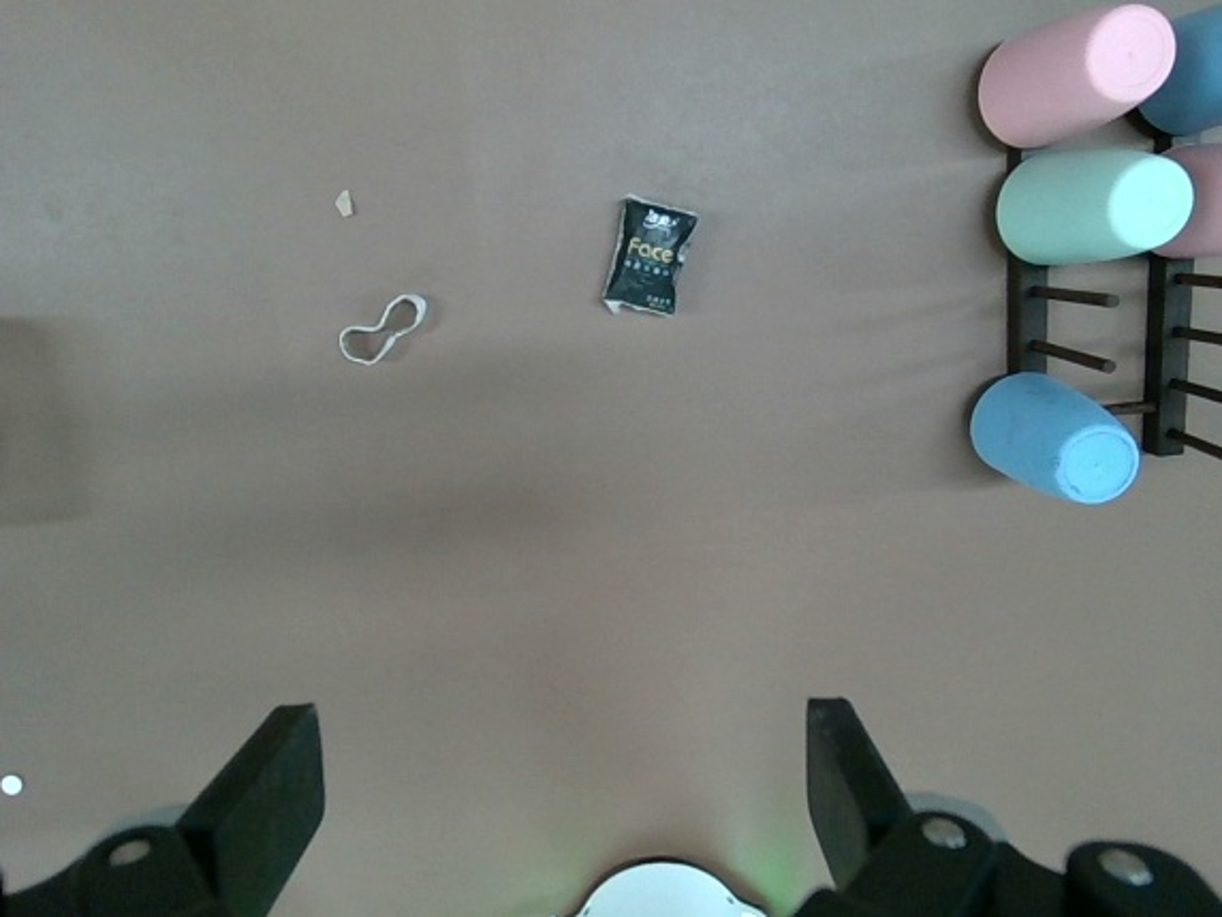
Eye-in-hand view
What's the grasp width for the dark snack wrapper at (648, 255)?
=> 4.8 cm
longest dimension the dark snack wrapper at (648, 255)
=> 7.4 cm
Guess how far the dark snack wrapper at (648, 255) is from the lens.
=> 59.4 cm
